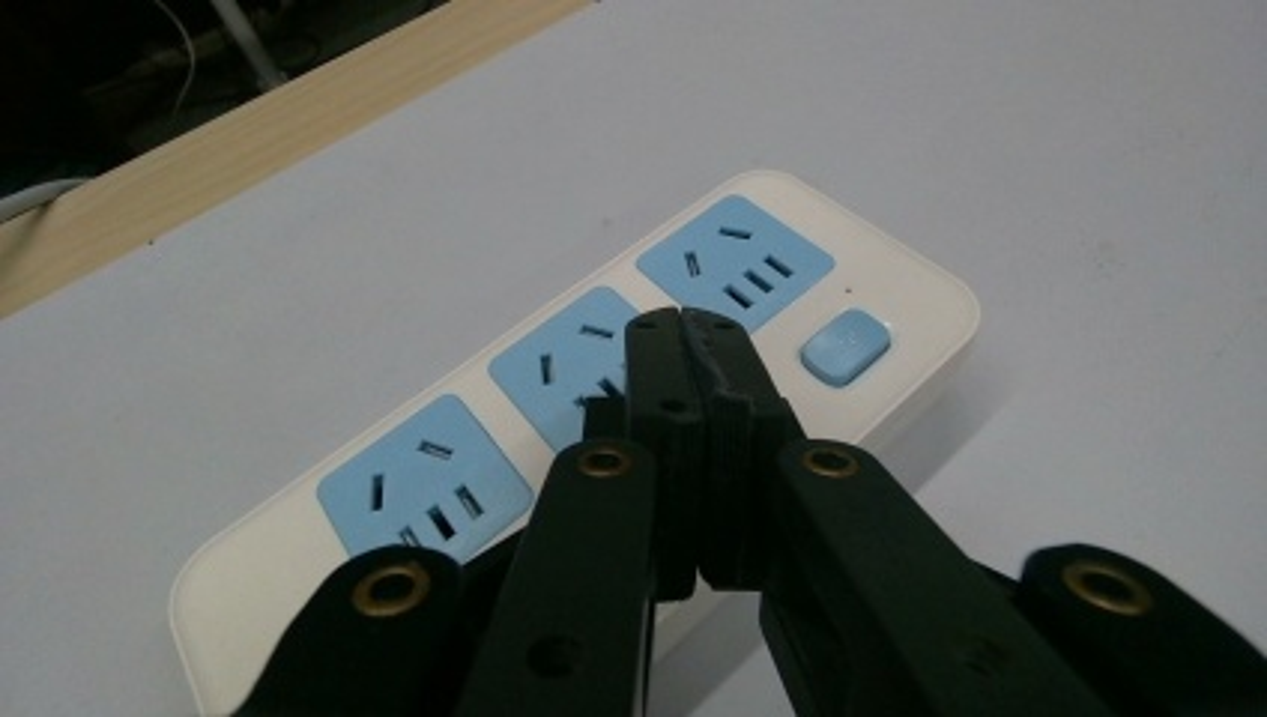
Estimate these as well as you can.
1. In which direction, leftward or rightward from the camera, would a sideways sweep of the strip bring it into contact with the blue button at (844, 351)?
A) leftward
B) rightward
B
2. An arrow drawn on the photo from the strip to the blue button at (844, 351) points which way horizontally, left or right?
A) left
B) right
B
